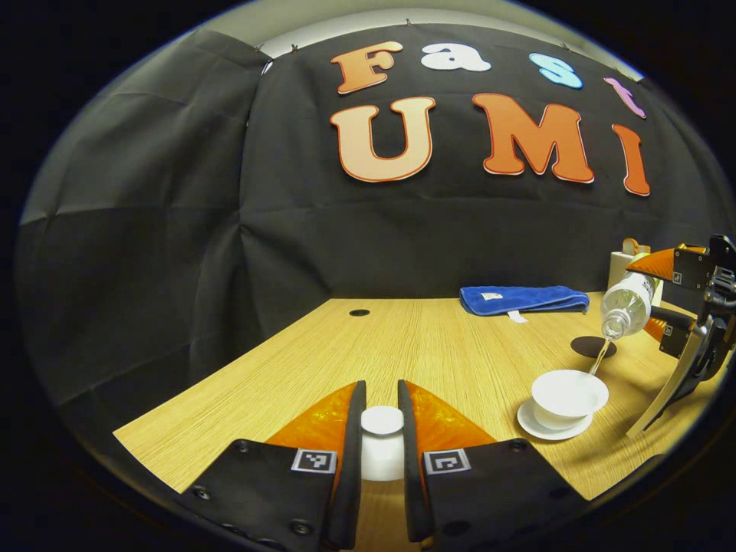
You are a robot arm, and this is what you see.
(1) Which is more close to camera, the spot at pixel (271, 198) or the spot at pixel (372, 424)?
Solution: The spot at pixel (372, 424), I think.
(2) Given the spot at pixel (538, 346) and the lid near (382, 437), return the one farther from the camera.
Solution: The spot at pixel (538, 346) is further.
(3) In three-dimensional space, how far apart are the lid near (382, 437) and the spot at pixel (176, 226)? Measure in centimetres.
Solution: My estimate is 62.0 cm.
